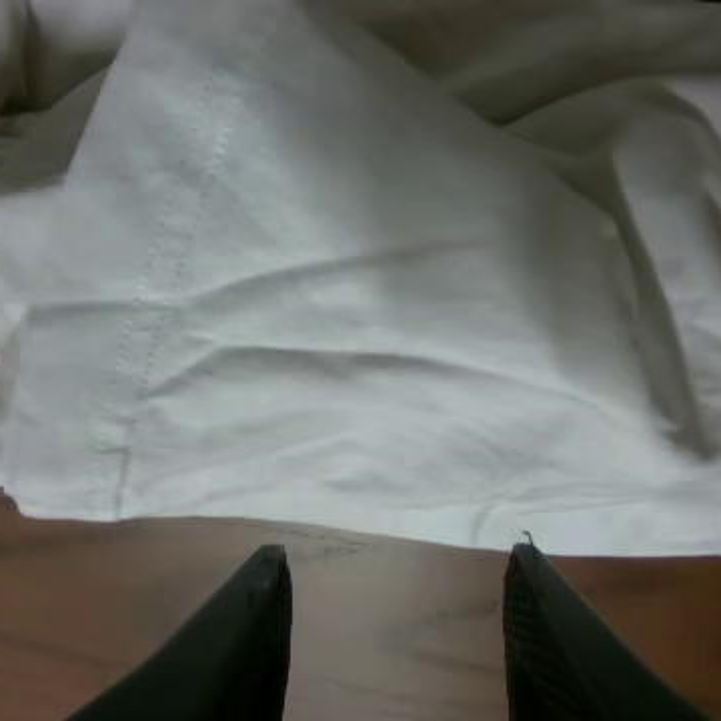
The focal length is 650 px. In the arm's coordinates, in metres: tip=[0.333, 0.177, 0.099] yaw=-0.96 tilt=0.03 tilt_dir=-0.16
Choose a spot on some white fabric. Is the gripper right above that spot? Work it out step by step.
White fabric: pixel (401, 271)
Where the gripper would land: (394, 426)
Offset right in the image ≈ 0.001 m
Offset up in the image ≈ 0.037 m
Image right, in the arm's axes = (cos(yaw), sin(yaw)) = (cos(-0.96), sin(-0.96)) = (0.574, -0.819)
Image up, in the arm's axes = (-sin(yaw), cos(yaw)) = (0.819, 0.574)
Move = offset right × image right + offset up × image up = 0.001 × (0.574, -0.819) + 0.037 × (0.819, 0.574) = (0.031, 0.020) m
Target = tip + move = (0.333, 0.177) + (0.031, 0.020) = (0.364, 0.197) m
Distance to move = √(0.031² + 0.020²) = 0.037 m
Lined up (within 0.02 m)? 0.037 ≥ 0.02, so no
